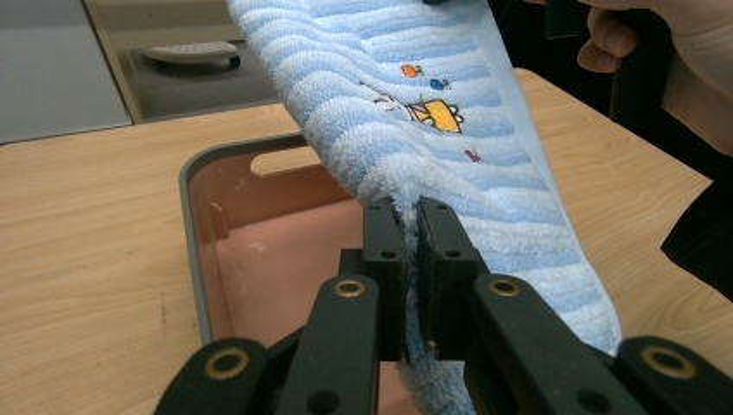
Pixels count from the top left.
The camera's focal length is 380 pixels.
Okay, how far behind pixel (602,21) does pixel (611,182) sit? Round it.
28 cm
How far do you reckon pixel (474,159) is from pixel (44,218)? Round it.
39 cm
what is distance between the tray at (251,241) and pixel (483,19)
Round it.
26 cm
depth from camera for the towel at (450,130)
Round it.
17 cm
